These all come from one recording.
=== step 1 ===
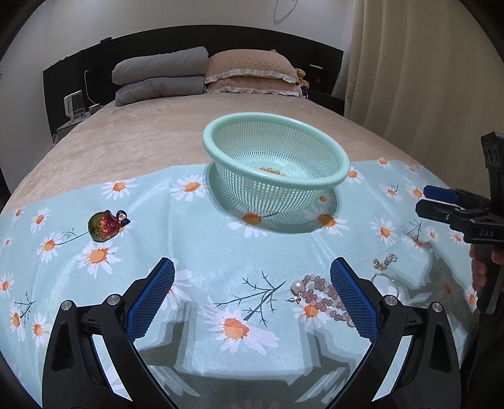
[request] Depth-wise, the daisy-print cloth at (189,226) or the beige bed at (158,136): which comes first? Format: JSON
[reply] {"answer": "daisy-print cloth"}
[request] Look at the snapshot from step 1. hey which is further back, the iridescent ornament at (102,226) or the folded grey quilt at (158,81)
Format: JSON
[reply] {"answer": "folded grey quilt"}
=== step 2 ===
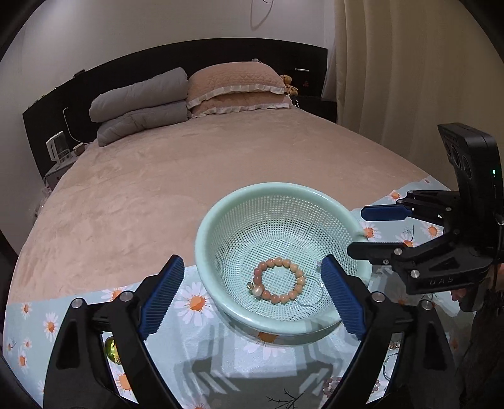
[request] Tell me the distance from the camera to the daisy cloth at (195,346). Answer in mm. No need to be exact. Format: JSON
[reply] {"answer_mm": 174}
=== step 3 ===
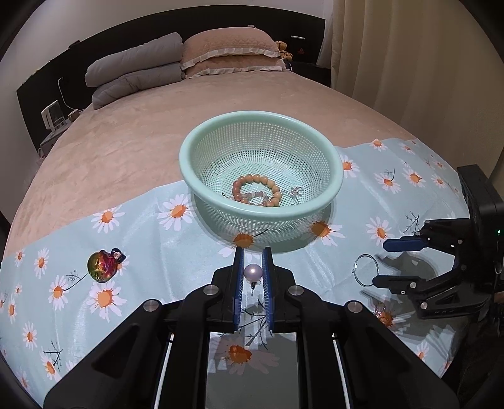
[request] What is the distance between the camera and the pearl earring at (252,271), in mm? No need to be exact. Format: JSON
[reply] {"answer_mm": 113}
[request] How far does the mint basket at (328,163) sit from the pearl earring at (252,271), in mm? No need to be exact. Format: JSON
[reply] {"answer_mm": 195}
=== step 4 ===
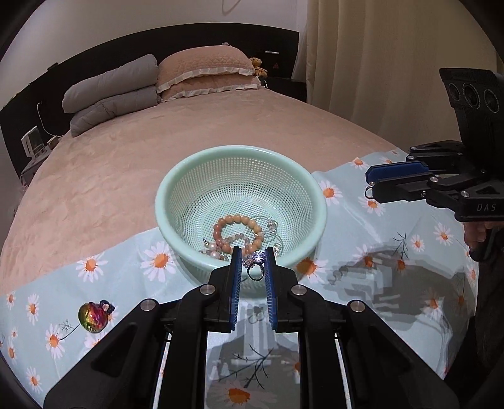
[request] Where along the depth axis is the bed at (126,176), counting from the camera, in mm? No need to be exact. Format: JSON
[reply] {"answer_mm": 378}
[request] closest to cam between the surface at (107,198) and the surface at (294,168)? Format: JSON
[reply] {"answer": "surface at (294,168)"}
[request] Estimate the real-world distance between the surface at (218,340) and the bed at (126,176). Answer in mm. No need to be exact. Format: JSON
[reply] {"answer_mm": 390}
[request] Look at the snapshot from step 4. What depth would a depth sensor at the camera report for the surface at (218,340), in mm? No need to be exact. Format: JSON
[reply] {"answer_mm": 168}
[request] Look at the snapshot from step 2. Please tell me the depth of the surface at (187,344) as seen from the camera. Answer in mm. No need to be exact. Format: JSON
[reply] {"answer_mm": 174}
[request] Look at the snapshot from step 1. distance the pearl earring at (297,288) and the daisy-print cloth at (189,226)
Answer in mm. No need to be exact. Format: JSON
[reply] {"answer_mm": 135}
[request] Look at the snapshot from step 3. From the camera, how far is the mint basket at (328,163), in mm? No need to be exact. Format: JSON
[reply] {"answer_mm": 247}
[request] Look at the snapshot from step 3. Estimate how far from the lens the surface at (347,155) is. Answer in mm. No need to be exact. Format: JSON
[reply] {"answer_mm": 351}
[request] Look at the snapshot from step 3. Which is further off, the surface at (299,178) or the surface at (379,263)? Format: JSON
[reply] {"answer": "surface at (299,178)"}
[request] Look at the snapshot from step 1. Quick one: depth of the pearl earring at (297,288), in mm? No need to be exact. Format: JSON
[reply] {"answer_mm": 175}
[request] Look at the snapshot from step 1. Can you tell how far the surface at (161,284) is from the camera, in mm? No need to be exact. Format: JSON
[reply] {"answer_mm": 88}
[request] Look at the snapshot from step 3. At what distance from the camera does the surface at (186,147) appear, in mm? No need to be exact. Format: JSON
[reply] {"answer_mm": 225}
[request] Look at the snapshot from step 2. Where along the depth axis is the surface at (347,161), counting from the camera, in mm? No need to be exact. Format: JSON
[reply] {"answer_mm": 536}
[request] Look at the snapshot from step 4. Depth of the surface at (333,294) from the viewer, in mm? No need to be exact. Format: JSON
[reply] {"answer_mm": 214}
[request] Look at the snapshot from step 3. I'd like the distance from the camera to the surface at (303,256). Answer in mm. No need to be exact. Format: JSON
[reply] {"answer_mm": 221}
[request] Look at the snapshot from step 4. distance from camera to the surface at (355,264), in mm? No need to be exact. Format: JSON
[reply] {"answer_mm": 242}
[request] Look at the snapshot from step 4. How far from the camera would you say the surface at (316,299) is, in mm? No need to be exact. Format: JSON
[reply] {"answer_mm": 71}
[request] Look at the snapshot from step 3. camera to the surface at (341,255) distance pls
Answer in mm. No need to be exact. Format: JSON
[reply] {"answer_mm": 223}
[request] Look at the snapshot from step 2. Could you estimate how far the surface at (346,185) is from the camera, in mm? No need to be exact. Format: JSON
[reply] {"answer_mm": 433}
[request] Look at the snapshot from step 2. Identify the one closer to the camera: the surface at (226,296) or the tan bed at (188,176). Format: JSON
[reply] {"answer": "surface at (226,296)"}
